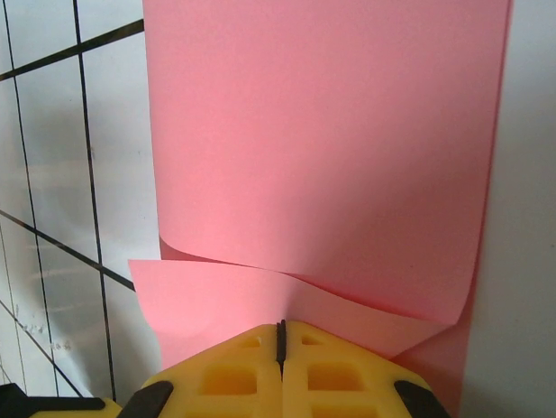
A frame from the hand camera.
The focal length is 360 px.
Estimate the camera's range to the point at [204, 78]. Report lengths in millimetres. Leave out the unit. 99
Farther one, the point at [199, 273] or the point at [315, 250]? point at [199, 273]
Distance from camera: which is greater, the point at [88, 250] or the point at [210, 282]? point at [88, 250]
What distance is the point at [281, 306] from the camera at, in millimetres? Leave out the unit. 94
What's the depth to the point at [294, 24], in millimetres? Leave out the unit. 79
